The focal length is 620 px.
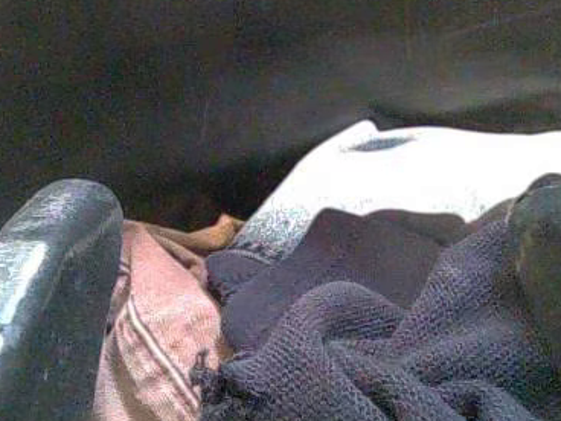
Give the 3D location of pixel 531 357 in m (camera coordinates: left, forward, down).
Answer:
(-0.038, 0.097, 0.022)

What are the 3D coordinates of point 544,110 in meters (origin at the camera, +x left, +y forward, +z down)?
(-0.098, 0.230, -0.037)

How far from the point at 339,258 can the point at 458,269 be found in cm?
5.8

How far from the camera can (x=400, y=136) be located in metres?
0.231

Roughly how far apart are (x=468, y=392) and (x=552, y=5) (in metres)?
0.149

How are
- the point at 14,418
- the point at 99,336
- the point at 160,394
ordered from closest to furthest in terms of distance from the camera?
the point at 14,418, the point at 99,336, the point at 160,394

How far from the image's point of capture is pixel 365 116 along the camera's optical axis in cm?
24.0

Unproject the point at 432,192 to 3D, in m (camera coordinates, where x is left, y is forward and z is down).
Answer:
(-0.048, 0.199, -0.006)

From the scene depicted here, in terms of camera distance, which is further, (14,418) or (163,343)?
(163,343)

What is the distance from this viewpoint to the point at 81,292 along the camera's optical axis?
78 mm

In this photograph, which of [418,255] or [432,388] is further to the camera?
[418,255]

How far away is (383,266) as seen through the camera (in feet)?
0.541

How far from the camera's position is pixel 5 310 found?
0.064 metres

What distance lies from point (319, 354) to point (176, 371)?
6.2 centimetres

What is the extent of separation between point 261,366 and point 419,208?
0.129 meters

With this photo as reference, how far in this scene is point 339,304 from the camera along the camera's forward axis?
0.108 meters

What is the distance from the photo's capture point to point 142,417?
0.462 feet

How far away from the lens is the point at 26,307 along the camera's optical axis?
6.5 centimetres

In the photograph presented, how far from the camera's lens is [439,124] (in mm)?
241

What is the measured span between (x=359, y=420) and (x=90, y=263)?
4.1cm

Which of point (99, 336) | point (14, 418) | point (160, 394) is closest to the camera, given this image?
point (14, 418)
